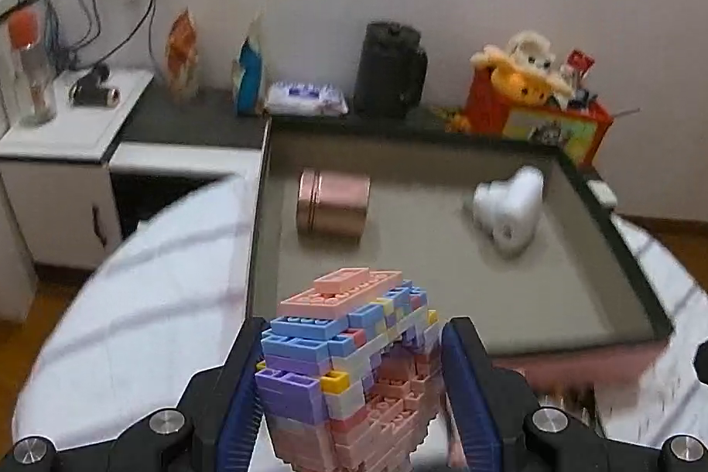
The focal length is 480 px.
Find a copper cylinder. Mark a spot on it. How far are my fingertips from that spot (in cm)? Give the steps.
Where the fingertips would meet: pixel (351, 331), depth ≈ 13.1 cm
Copper cylinder: pixel (332, 203), depth ≈ 35.0 cm
Forward = object depth − fingertip depth = 35.0 − 13.1 = 21.9 cm
Right of the fingertips ≈ -1.4 cm
Down from the fingertips ≈ -3.7 cm
Distance = √(forward² + right² + down²) = √(21.9² + (-1.4)² + (-3.7)²) = 22.3 cm
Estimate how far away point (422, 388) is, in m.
0.111
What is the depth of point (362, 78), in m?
1.106
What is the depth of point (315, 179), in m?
0.356
